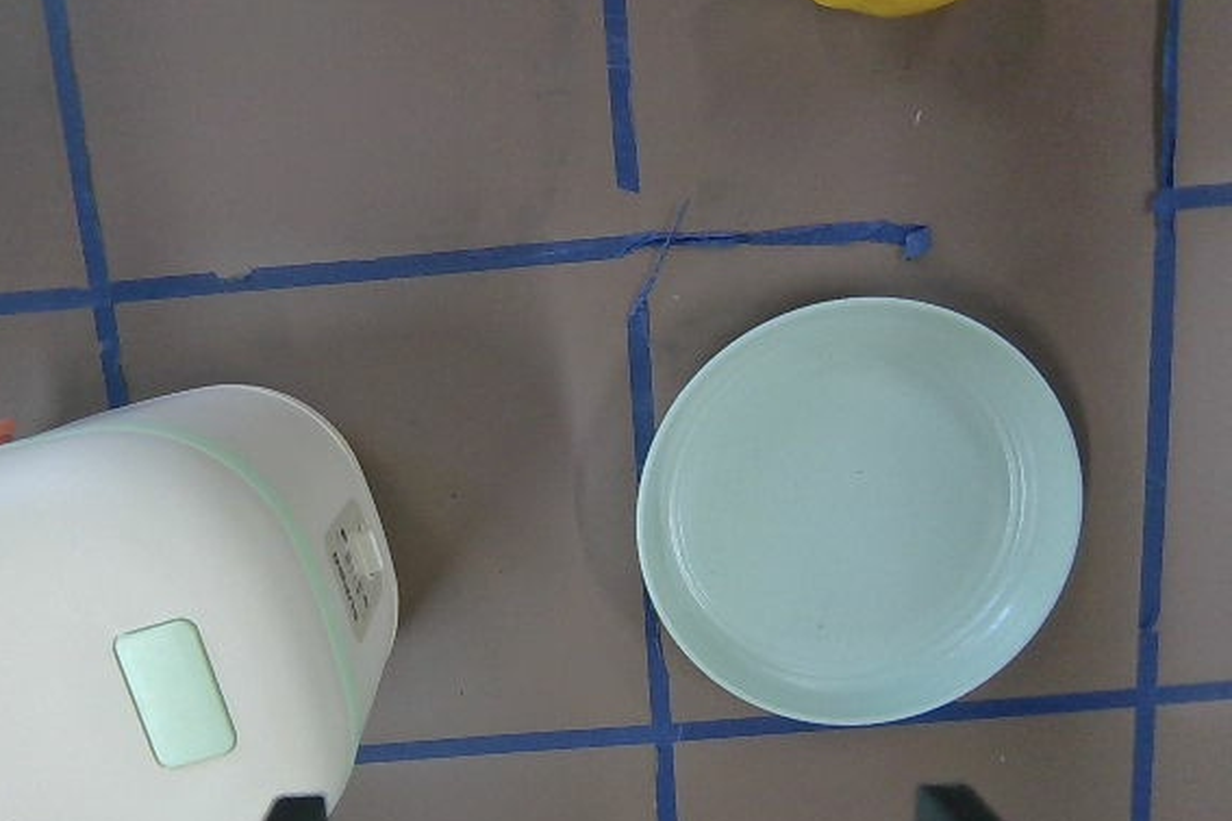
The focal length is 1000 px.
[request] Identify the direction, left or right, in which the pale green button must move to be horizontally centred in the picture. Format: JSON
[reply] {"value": "right"}
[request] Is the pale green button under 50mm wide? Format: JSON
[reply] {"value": true}
